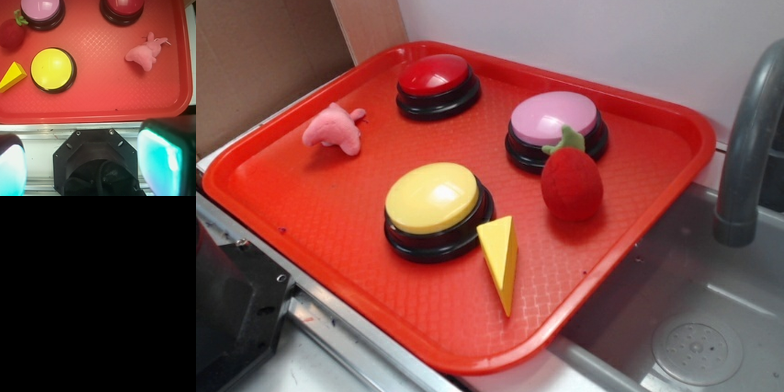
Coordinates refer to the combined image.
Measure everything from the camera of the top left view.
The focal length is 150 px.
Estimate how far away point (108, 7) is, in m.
0.274
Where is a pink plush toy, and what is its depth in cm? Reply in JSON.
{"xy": [145, 53], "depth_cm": 25.6}
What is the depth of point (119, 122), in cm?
28.4
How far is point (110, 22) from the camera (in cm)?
29.6
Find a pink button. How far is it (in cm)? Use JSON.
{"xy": [40, 3], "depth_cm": 26.4}
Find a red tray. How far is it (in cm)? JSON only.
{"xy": [90, 110], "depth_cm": 28.9}
